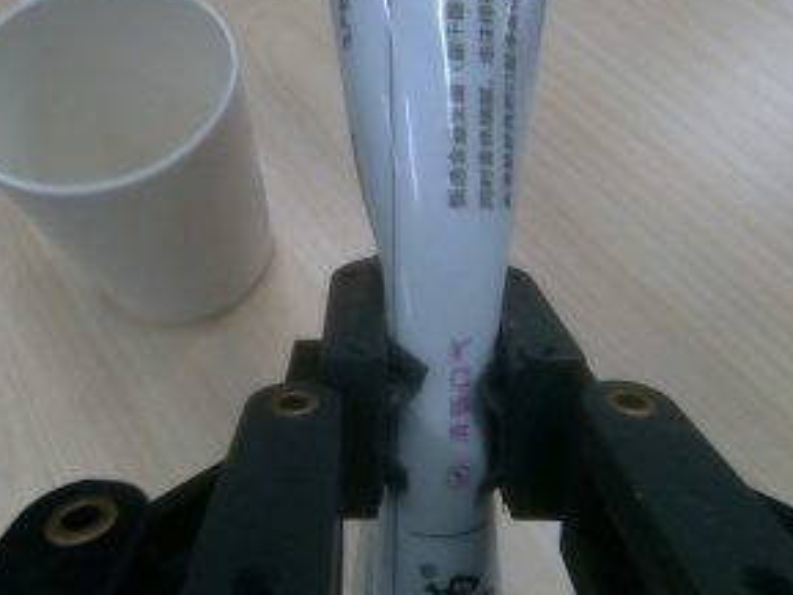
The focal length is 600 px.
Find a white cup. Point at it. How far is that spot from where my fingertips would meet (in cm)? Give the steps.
Where the fingertips would meet: pixel (416, 300), depth ≈ 11.2 cm
White cup: pixel (102, 119), depth ≈ 20.7 cm
Forward = object depth − fingertip depth = 20.7 − 11.2 = 9.5 cm
Right of the fingertips ≈ -10.2 cm
Down from the fingertips ≈ -5.8 cm
Distance = √(forward² + right² + down²) = √(9.5² + (-10.2)² + (-5.8)²) = 15.1 cm
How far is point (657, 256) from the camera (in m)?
0.244
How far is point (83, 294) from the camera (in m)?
0.237
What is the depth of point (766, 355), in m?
0.226
